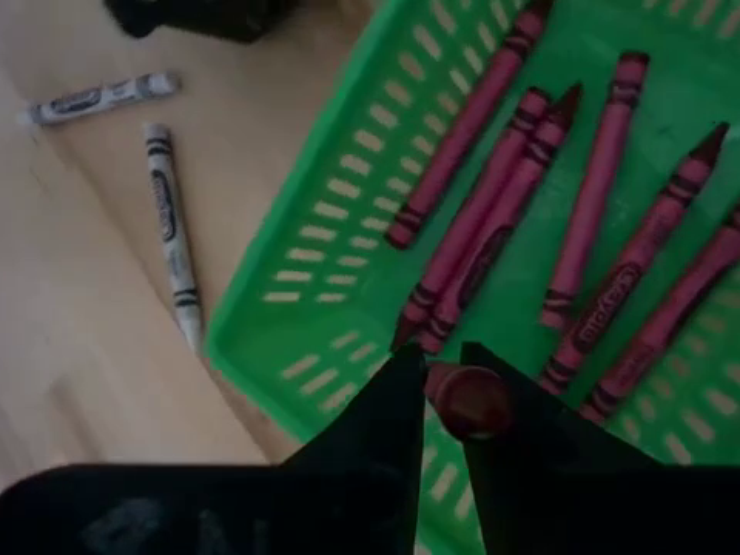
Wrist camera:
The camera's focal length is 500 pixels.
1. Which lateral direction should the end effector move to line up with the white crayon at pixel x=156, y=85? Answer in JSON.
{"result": "left"}
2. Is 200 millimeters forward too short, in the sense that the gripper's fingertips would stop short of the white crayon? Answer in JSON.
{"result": false}
